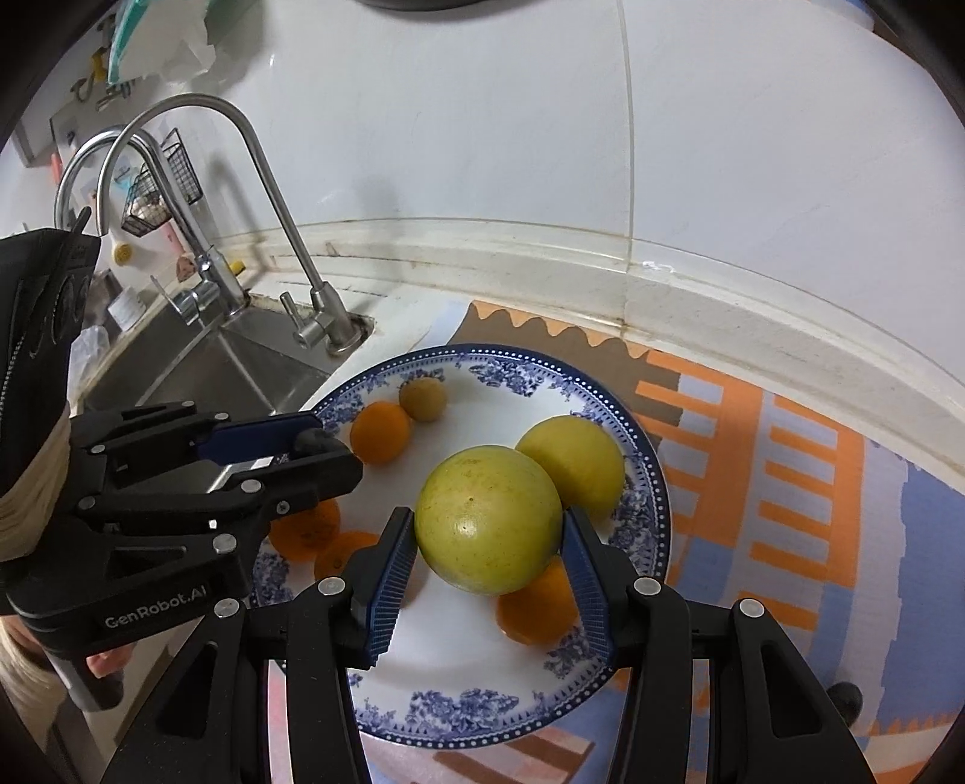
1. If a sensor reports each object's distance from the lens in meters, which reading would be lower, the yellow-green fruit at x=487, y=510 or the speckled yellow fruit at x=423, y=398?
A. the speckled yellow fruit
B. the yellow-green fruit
B. the yellow-green fruit
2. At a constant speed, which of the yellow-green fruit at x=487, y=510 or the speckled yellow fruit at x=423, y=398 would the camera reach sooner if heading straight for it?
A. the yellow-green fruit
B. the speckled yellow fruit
A. the yellow-green fruit
